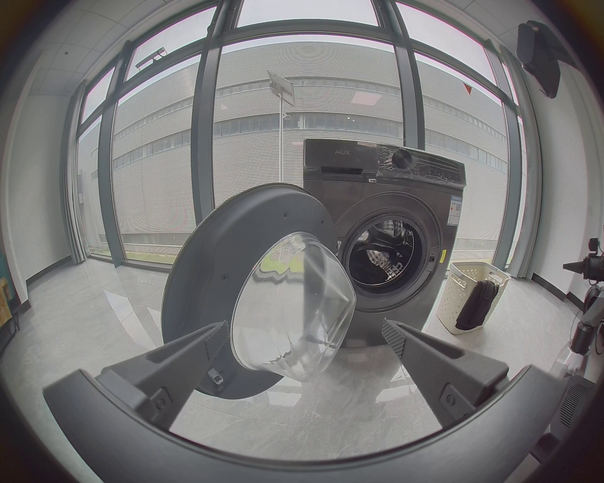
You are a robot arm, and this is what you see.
Question: How far off is the surface at (264, 379) from the surface at (164, 225), in mm? Leave out the unit.
Answer: 1515

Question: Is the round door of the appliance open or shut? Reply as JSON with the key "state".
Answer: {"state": "open"}

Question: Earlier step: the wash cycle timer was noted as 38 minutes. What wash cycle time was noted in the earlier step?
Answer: 38 minutes

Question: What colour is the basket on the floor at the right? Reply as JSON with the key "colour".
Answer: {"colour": "cream"}

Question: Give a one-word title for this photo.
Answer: Laundry

Question: I'd like the distance from the camera to the open door near (213, 277). Report lengths in mm. Leave out the unit.
Answer: 171

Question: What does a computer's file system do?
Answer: It organises how files are stored on a drive and found again later.

Question: Give the 3D distance separating the surface at (384, 278) and the open door near (213, 277). Report lengths in mm. Leave out the unit.
Answer: 669

Question: Looking at this photo, is the surface at (338, 387) or the surface at (164, 225) farther from where the picture was taken?
Answer: surface at (164, 225)

